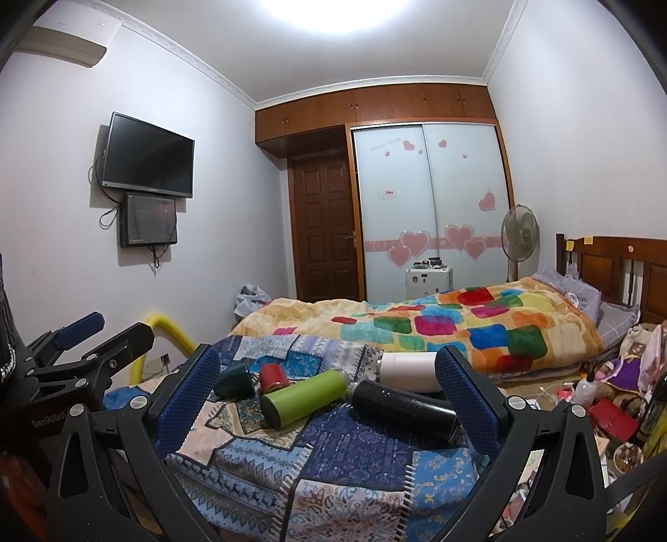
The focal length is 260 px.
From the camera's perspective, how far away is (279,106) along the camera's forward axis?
2.34 metres

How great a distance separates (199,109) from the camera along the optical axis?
1.57 m

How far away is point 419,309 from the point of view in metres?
1.04

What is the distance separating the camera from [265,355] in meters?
0.82

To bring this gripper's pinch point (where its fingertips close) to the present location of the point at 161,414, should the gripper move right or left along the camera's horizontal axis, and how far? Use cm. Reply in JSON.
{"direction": "left", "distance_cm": 5.4}

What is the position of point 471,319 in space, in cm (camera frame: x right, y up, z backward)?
(58.0, -17.0, -90.4)

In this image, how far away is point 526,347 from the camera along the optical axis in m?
0.66

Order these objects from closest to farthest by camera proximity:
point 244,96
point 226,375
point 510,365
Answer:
point 226,375 → point 510,365 → point 244,96

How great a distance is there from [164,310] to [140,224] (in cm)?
54.1

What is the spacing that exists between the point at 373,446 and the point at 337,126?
2590 mm

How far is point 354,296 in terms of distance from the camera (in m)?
3.06

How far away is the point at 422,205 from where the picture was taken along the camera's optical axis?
7.085 ft

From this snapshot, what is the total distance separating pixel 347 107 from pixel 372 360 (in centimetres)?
240.2

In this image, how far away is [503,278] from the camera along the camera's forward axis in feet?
6.52

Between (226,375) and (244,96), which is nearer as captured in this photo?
(226,375)

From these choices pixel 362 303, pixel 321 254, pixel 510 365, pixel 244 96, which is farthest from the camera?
pixel 321 254

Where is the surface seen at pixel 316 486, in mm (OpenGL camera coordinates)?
(-12, -265, -246)

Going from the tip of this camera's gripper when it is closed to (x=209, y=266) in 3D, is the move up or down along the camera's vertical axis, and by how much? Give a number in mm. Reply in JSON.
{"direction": "up", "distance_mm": 115}

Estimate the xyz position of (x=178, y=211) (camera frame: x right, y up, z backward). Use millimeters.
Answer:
(-994, 443, -1497)

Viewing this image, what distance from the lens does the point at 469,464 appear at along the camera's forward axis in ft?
0.79

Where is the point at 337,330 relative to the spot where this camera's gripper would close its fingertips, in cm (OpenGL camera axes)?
(3.9, -14.8, -74.4)

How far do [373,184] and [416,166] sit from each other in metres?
0.45

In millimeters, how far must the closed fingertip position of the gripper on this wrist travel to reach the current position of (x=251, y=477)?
292

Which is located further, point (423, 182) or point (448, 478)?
point (423, 182)

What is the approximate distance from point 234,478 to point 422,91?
2899 mm

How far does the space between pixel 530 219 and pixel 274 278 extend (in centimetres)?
259.4

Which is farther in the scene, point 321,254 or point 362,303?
point 321,254
